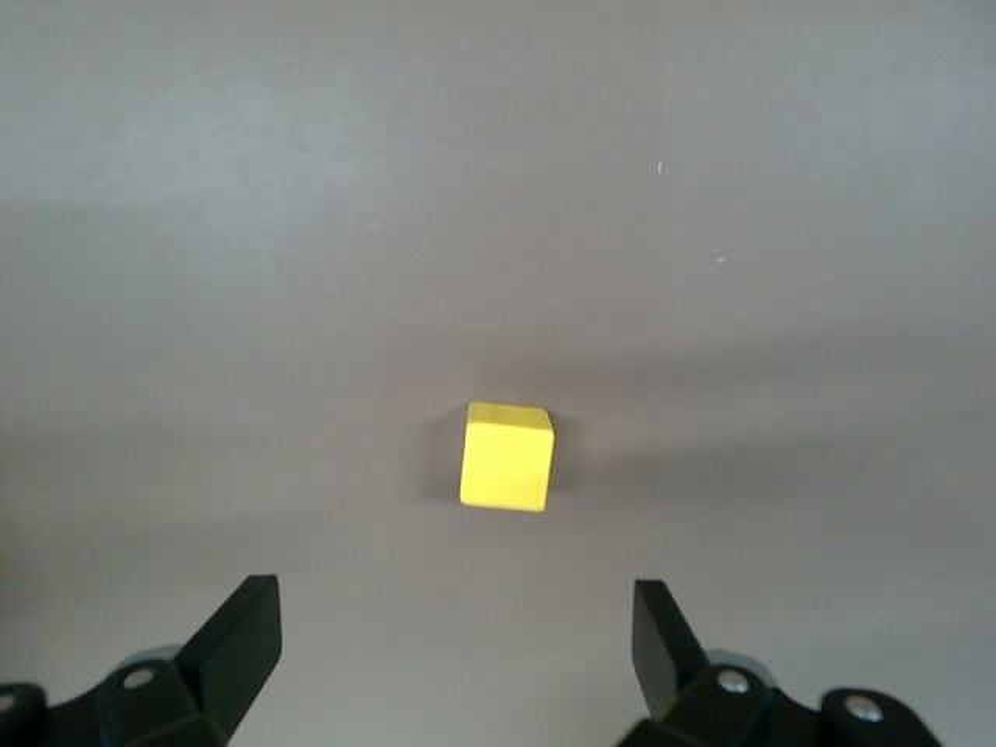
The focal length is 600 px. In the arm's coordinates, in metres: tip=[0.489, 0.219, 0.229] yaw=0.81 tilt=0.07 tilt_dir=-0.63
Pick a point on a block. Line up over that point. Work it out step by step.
Block: pixel (508, 456)
Spot straight below the gripper: (476, 423)
Offset right in the image ≈ 0.017 m
Offset up in the image ≈ -0.018 m
Image right, in the arm's axes = (cos(yaw), sin(yaw)) = (cos(0.81), sin(0.81)) = (0.689, 0.724)
Image up, in the arm's axes = (-sin(yaw), cos(yaw)) = (-0.724, 0.689)
Move = offset right × image right + offset up × image up = 0.017 × (0.689, 0.724) + (-0.018) × (-0.724, 0.689) = (0.025, 0.000) m
Goal = tip + move = (0.489, 0.219) + (0.025, 0.000) = (0.514, 0.219) m
Distance to move = √(0.025² + 0.000²) = 0.025 m
Lined up before the move (within 0.02 m)? 0.025 ≥ 0.02, so no
